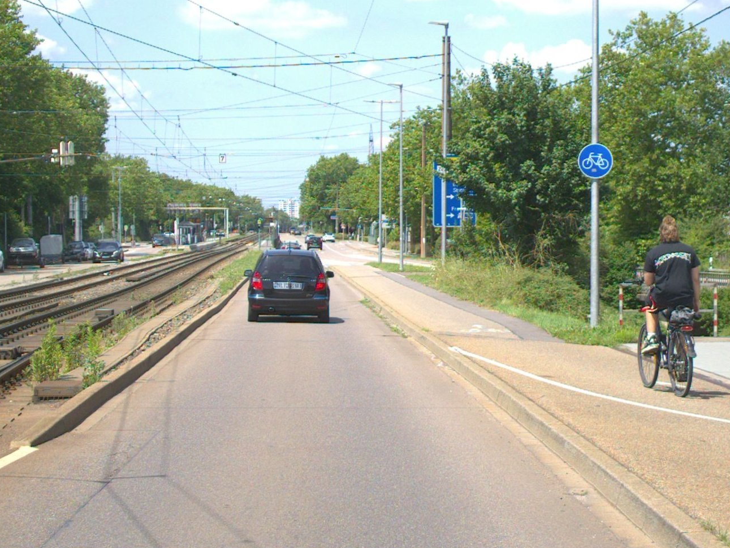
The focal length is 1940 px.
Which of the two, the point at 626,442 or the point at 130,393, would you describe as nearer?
the point at 626,442

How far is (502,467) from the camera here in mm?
13726

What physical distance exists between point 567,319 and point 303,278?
22.6 ft

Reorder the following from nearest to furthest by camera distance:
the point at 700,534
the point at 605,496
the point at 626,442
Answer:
the point at 700,534, the point at 605,496, the point at 626,442

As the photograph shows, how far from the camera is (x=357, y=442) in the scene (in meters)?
15.4

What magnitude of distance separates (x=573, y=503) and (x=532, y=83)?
39438 millimetres

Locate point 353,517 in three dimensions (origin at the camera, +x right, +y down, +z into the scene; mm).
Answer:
(-63, 1364, 10964)

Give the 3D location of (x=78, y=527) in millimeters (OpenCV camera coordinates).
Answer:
(-1535, 1347, 10378)

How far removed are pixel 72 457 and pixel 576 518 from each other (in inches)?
168

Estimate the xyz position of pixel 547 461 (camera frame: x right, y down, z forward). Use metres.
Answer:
(1.32, 1.35, 14.03)

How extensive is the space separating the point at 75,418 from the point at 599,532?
6886mm

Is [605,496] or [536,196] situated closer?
[605,496]

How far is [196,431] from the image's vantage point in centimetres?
1644

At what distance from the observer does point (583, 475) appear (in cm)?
1324

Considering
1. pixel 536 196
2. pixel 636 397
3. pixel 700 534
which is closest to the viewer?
pixel 700 534

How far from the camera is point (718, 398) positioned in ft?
63.4

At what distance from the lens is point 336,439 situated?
15749 mm

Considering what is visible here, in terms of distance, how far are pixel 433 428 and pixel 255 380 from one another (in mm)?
6055

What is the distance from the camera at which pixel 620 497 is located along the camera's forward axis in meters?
11.9

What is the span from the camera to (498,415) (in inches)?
705

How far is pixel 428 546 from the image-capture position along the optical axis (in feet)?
32.4

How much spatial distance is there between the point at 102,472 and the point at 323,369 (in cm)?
1178

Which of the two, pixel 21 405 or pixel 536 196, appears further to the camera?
pixel 536 196
